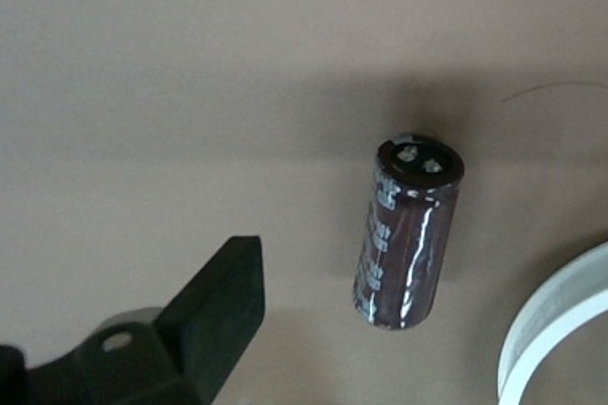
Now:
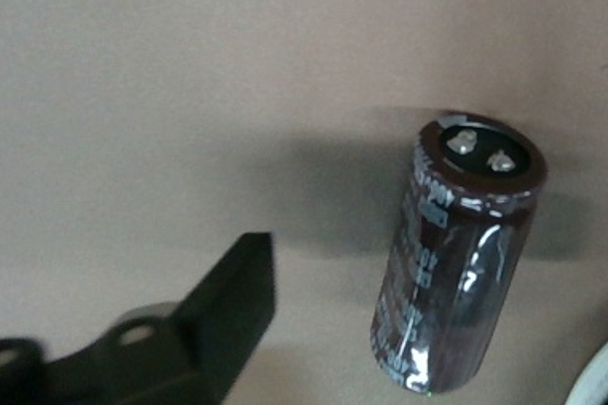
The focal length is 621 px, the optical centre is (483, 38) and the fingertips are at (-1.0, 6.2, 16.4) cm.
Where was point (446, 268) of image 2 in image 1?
[397, 238]
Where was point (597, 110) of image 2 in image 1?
[501, 129]
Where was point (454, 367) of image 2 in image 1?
[411, 309]
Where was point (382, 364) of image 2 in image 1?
[359, 309]
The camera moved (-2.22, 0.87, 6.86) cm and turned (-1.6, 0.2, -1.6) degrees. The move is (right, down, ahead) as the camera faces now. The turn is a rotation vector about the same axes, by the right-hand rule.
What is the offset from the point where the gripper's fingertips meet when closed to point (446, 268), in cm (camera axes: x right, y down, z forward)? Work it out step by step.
In image 1: (397, 238)
Lens distortion: small
Corrected for the turn = (397, 238) rotated by (1.6, -0.2, 1.6) degrees = (390, 217)
Disparity in x = 390 - 446 = -56 px
Pixels from centre = 390 - 483 = -93 px
Depth = (focal length × move right - pixels from centre × move ahead) / disparity = (621 × (-2.22) - (-93) × 6.86) / (-56) = (-1378.62 - (-637.98)) / (-56) = -740.64 / (-56) = 13.2 cm
Right of the camera = (x - centre x) × depth / focal length = (446 - 483) × 13.2 / 621 = -0.8 cm
Down from the camera = (y - centre y) × depth / focal length = (268 - 38) × 13.2 / 621 = 4.9 cm
From the fingertips = (right, down, depth) - fingertips = (-0.8, 4.9, 13.2) - (-1.0, 6.2, 16.4) = (0.2, -1.3, -3.2) cm
Is that point where the fingertips would close? maybe
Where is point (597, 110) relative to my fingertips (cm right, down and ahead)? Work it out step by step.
In image 1: (501, 129)
Lens distortion: small
Corrected for the turn = (501, 129) rotated by (1.6, -0.2, 1.6) degrees = (496, 112)
Disparity in x = 496 - 597 = -101 px
Pixels from centre = 496 - 483 = 13 px
Depth = (focal length × move right - pixels from centre × move ahead) / disparity = (621 × (-2.22) - 13 × 6.86) / (-101) = (-1378.62 - 89.18) / (-101) = -1467.8 / (-101) = 14.5 cm
Right of the camera = (x - centre x) × depth / focal length = (597 - 483) × 14.5 / 621 = 2.7 cm
Down from the camera = (y - centre y) × depth / focal length = (110 - 38) × 14.5 / 621 = 1.7 cm
From the fingertips = (right, down, depth) - fingertips = (2.7, 1.7, 14.5) - (-1.0, 6.2, 16.4) = (3.7, -4.5, -1.9) cm
Is that point where the fingertips would close? no
